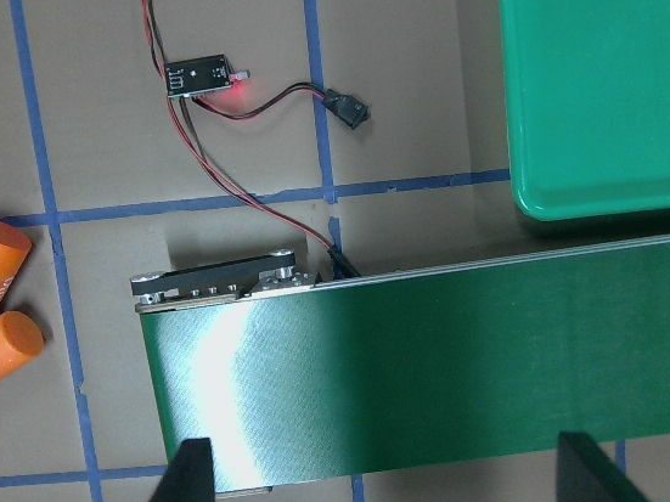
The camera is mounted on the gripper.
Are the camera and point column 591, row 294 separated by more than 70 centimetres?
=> no
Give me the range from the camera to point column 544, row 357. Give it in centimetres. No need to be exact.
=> 43 centimetres
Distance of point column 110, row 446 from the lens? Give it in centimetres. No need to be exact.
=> 52 centimetres
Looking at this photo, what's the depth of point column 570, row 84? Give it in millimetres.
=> 462 millimetres
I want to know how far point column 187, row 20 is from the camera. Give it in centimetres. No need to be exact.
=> 46 centimetres
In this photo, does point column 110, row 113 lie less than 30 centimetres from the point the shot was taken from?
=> no
